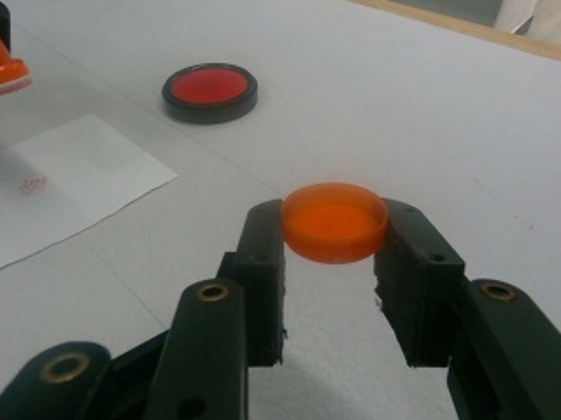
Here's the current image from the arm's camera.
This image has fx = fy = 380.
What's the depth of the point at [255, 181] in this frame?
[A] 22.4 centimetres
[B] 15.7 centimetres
[A] 22.4 centimetres
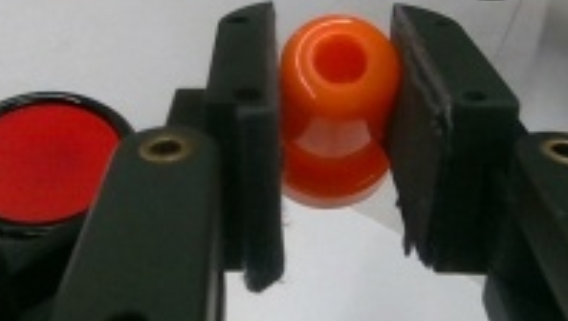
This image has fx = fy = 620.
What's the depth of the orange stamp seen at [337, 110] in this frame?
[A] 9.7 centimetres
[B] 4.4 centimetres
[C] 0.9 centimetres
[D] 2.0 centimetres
[A] 9.7 centimetres
